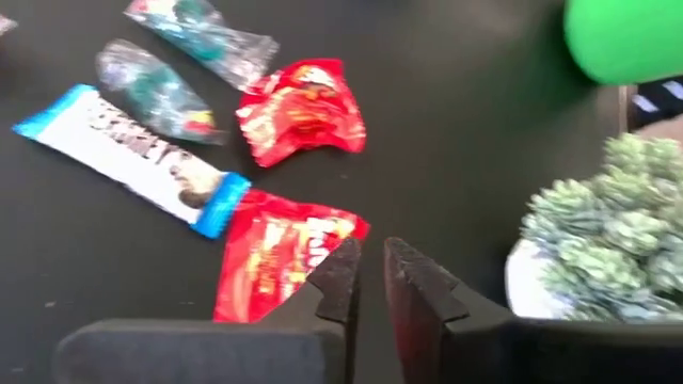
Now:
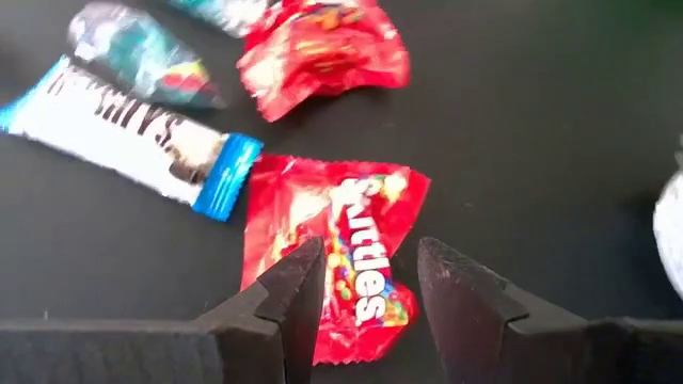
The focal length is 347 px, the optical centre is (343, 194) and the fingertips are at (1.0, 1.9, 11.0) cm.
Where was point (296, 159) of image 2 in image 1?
[274, 197]
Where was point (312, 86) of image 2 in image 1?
[295, 144]
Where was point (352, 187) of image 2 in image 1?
[315, 224]
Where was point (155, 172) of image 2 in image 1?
[165, 196]
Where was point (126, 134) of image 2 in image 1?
[145, 162]
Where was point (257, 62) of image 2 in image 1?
[255, 117]
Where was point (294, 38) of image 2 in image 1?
[286, 106]
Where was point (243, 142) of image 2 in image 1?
[238, 179]
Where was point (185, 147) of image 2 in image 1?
[192, 179]
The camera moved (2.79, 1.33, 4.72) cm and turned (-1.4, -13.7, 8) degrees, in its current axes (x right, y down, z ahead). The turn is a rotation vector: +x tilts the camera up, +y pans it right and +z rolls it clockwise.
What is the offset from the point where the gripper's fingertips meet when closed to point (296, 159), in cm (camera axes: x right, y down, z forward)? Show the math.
Same point in image 1: (274, 197)
Lens distortion: small
With the camera's turn undone = (274, 197) rotated by (1.4, 13.7, -8) degrees = (358, 192)
Shift in x = 358 - 296 = 62 px
Pixels from centre = 358 - 343 = 15 px
Depth = (focal length * move right - pixels from centre * move ahead) / shift = (347 * 2.79 - 15 * 4.72) / 62 = (968.13 - 70.8) / 62 = 897.33 / 62 = 14.5 cm
Right of the camera = (x - centre x) * depth / focal length = (296 - 343) * 14.5 / 347 = -2.0 cm
Down from the camera = (y - centre y) * depth / focal length = (159 - 194) * 14.5 / 347 = -1.5 cm
From the fingertips = (right, down, depth) - fingertips = (-2.0, -1.5, 14.5) - (1.0, 1.9, 11.0) = (-3.0, -3.4, 3.5) cm
Is that point where the fingertips would close? no
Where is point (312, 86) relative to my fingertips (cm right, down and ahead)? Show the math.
Same point in image 1: (295, 144)
Lens distortion: small
With the camera's turn undone = (295, 144) rotated by (1.4, 13.7, -8) degrees = (371, 137)
Shift in x = 371 - 312 = 59 px
Pixels from centre = 371 - 343 = 28 px
Depth = (focal length * move right - pixels from centre * move ahead) / shift = (347 * 2.79 - 28 * 4.72) / 59 = (968.13 - 132.16) / 59 = 835.97 / 59 = 14.2 cm
Right of the camera = (x - centre x) * depth / focal length = (312 - 343) * 14.2 / 347 = -1.3 cm
Down from the camera = (y - centre y) * depth / focal length = (86 - 194) * 14.2 / 347 = -4.4 cm
From the fingertips = (right, down, depth) - fingertips = (-1.3, -4.4, 14.2) - (1.0, 1.9, 11.0) = (-2.3, -6.3, 3.2) cm
Is that point where the fingertips would close? no
